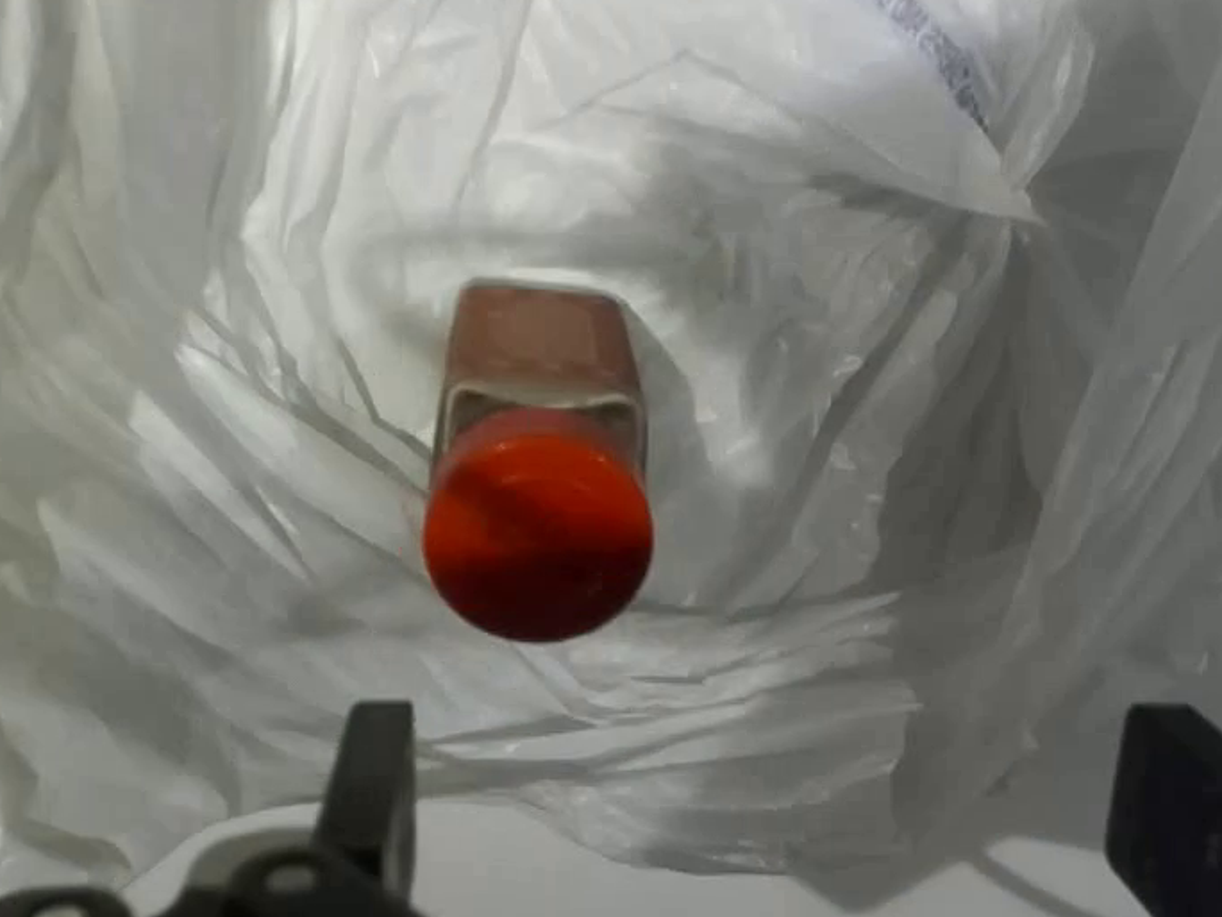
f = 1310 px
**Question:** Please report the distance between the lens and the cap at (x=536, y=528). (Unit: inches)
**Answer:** 9.5 inches

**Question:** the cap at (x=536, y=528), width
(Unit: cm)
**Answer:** 4.2 centimetres

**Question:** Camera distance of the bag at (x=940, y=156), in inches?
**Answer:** 11.9 inches

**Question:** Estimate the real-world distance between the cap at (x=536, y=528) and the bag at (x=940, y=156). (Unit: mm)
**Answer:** 141 millimetres

